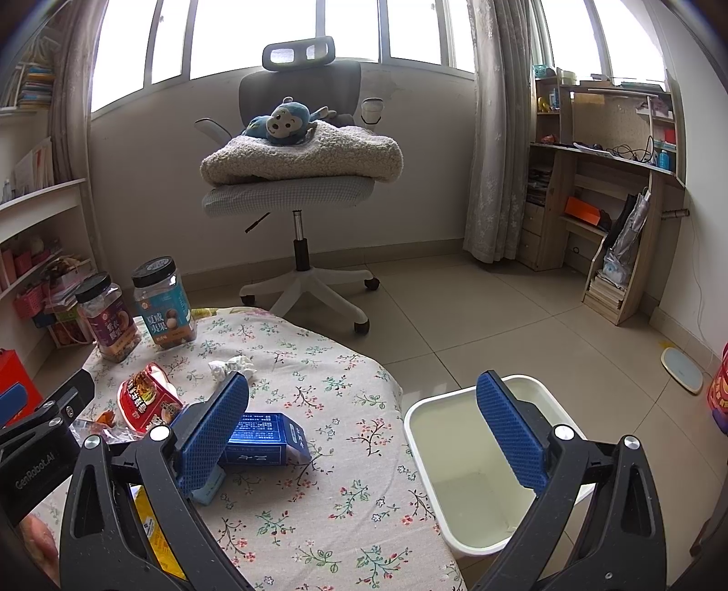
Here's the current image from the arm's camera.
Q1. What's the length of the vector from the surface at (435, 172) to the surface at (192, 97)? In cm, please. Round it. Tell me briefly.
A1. About 129 centimetres, straight-line.

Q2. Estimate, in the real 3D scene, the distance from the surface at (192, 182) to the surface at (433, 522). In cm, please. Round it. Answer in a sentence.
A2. My estimate is 142 centimetres.

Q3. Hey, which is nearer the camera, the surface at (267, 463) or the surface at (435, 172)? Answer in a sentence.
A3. The nearer one is the surface at (267, 463).

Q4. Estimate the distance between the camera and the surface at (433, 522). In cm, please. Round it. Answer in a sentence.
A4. It's 20 centimetres away.

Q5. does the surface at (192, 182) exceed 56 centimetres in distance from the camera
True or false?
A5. True

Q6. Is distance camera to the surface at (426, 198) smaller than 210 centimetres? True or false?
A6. True

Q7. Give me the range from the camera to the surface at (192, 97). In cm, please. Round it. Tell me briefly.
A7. 85 centimetres.

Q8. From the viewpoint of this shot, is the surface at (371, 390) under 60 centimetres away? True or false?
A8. True

